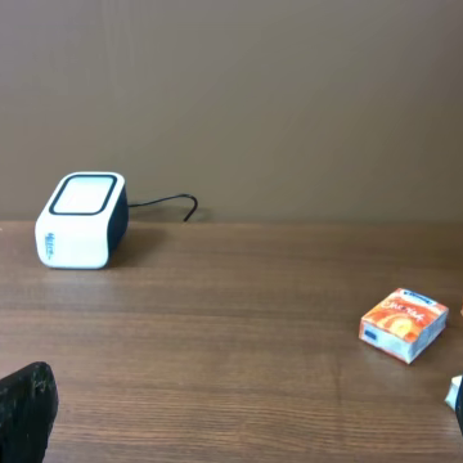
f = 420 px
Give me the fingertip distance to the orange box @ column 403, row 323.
~305mm.
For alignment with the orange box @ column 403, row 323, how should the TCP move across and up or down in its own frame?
Right by 127mm, then down by 156mm.
